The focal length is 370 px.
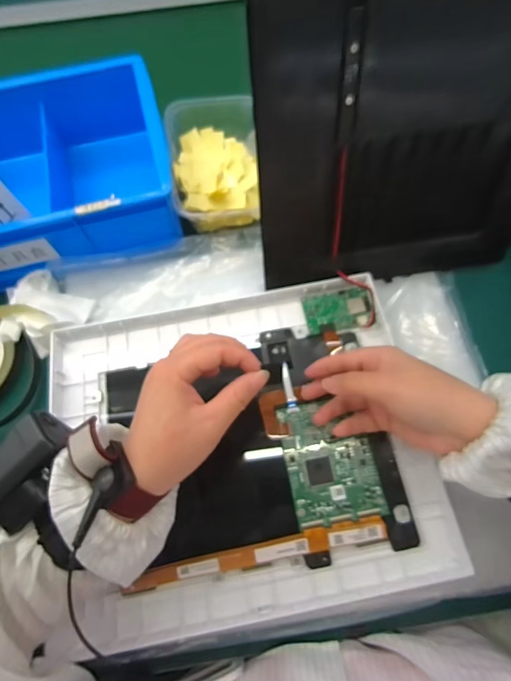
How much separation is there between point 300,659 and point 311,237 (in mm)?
313

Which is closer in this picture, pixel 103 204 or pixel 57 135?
pixel 103 204

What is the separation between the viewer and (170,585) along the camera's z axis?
27.7 centimetres

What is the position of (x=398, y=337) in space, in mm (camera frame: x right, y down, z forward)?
(135, -3, 348)

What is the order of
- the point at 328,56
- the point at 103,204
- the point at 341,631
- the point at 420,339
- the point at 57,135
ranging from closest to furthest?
1. the point at 328,56
2. the point at 341,631
3. the point at 103,204
4. the point at 420,339
5. the point at 57,135

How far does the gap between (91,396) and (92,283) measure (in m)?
0.119

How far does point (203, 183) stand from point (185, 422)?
27.7cm

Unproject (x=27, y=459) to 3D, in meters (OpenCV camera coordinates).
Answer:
(-0.125, 0.065, 0.202)

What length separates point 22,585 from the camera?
198 mm

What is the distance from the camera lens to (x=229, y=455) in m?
0.499

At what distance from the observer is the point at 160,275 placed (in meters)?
0.375

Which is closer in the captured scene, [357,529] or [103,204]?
[357,529]

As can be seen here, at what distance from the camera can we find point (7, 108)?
39.0 centimetres

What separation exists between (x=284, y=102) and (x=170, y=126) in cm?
20.8

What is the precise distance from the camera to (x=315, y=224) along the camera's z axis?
307 mm

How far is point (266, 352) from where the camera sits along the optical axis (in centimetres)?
34.0

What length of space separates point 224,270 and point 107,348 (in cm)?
13.8

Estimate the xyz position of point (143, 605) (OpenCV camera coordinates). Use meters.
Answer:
(-0.083, 0.197, 0.274)

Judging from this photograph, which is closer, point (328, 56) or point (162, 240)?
point (328, 56)

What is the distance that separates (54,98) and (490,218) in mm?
462

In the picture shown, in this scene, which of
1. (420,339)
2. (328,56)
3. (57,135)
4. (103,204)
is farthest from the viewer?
(57,135)

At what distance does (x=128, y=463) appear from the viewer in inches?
8.15

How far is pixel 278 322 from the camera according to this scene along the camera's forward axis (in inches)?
13.87
